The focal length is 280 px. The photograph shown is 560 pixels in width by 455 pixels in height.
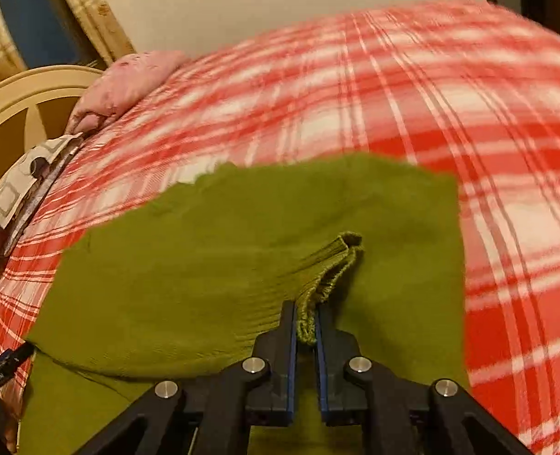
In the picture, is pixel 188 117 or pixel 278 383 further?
pixel 188 117

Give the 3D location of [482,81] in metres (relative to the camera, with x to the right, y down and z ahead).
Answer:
(0.229, -0.171, 0.228)

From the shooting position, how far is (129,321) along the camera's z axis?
175 mm

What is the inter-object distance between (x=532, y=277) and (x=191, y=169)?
321 millimetres

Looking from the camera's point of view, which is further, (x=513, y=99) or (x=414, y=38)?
(x=414, y=38)

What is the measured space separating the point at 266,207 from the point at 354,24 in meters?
0.704

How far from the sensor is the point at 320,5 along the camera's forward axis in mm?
1280

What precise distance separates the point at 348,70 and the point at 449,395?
39.8 centimetres

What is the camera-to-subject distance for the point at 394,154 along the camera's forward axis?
20.0cm

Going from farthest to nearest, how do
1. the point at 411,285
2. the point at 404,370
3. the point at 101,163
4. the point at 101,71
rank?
the point at 101,71 > the point at 101,163 > the point at 411,285 > the point at 404,370

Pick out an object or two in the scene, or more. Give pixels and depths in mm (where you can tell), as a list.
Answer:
- olive-green knit sweater [216,259]: 182 mm
- curtained window [23,15]

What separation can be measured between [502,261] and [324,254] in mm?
102

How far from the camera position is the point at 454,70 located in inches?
10.24

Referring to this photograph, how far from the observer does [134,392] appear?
0.137 metres

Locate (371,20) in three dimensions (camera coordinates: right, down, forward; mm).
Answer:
(238, -576, 592)

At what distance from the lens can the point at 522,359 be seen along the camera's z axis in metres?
0.083

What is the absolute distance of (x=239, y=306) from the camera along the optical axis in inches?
5.99

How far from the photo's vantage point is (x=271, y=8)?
4.208 feet
